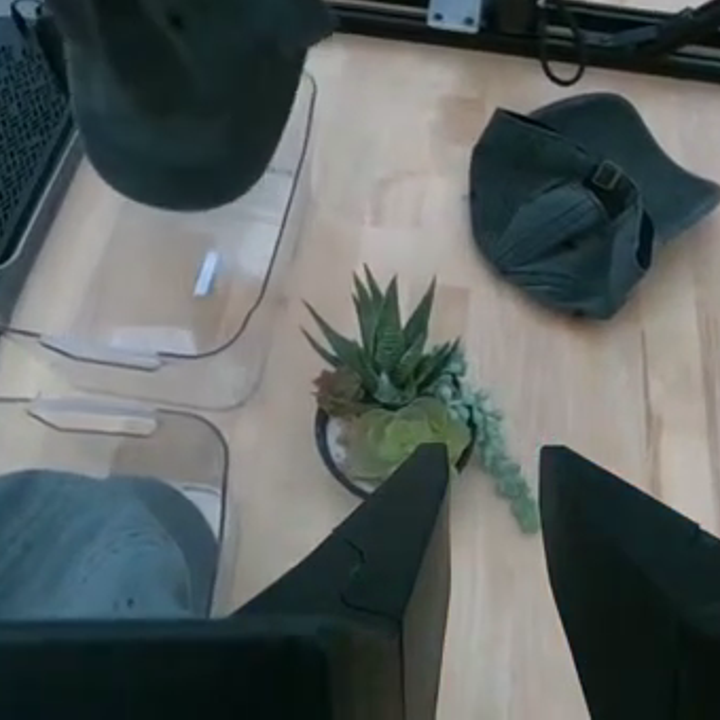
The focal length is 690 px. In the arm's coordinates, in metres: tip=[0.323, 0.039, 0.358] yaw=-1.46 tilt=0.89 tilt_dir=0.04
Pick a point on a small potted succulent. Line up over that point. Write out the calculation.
Small potted succulent: pixel (401, 401)
Spot straight below the gripper: (392, 677)
Error right in the image ≈ -0.001 m
Error up in the image ≈ 0.145 m
Image right, in the arm's axes = (cos(yaw), sin(yaw)) = (cos(-1.46), sin(-1.46)) = (0.111, -0.994)
Image up, in the arm's axes = (-sin(yaw), cos(yaw)) = (0.994, 0.111)
Move = error right × image right + error up × image up = -0.001 × (0.111, -0.994) + 0.145 × (0.994, 0.111) = (0.144, 0.017) m
Goal = tip + move = (0.323, 0.039) + (0.144, 0.017) = (0.467, 0.056) m
Length of the move = √(0.144² + 0.017²) = 0.145 m
Lined up before the move (within 0.02 m)? 0.145 ≥ 0.02, so no
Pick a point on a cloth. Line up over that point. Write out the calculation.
Cloth: pixel (32, 543)
Spot straight below the gripper: (392, 677)
Error right in the image ≈ -0.167 m
Error up in the image ≈ 0.041 m
Image right, in the arm's axes = (cos(yaw), sin(yaw)) = (cos(-1.46), sin(-1.46)) = (0.111, -0.994)
Image up, in the arm's axes = (-sin(yaw), cos(yaw)) = (0.994, 0.111)
Move = error right × image right + error up × image up = -0.167 × (0.111, -0.994) + 0.041 × (0.994, 0.111) = (0.022, 0.171) m
Goal = tip + move = (0.323, 0.039) + (0.022, 0.171) = (0.345, 0.210) m
Length of the move = √(0.022² + 0.171²) = 0.172 m
Lined up before the move (within 0.02 m)? 0.172 ≥ 0.02, so no
